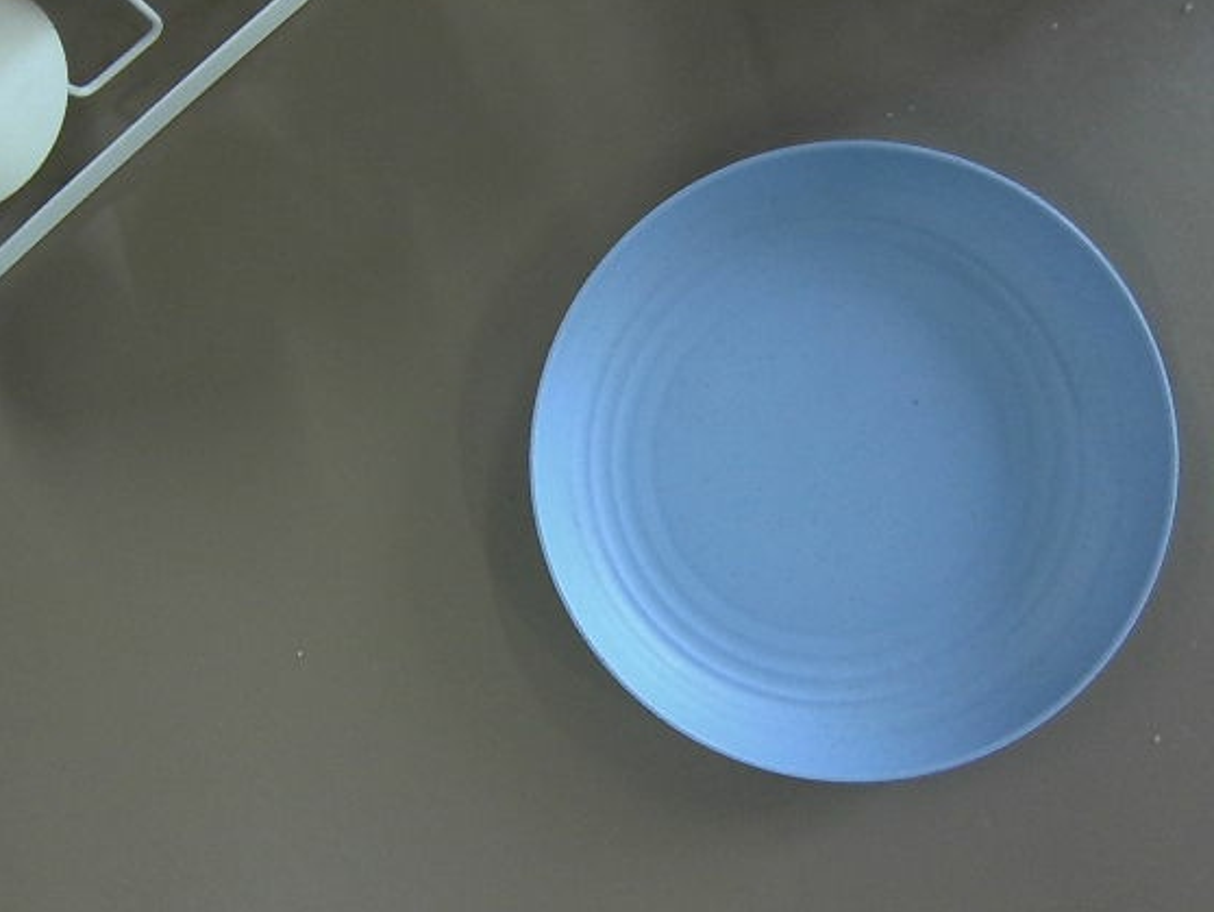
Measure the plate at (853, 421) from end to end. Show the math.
Real size ≈ 22.9 cm
Endpoints: (531, 461), (1175, 461)
Size in the image = 1175 - 531 = 644 px
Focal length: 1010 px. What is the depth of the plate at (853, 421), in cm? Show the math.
Distance = focal length × real size / size in the image = 1010 × 22.9 / 644 = 35.9 cm
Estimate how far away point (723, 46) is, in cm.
38.9
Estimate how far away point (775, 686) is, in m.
0.38
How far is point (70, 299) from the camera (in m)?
0.41
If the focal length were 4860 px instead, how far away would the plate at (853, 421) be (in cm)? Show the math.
Distance = focal length × real size / size in the image = 4860 × 22.9 / 644 = 172.8 cm
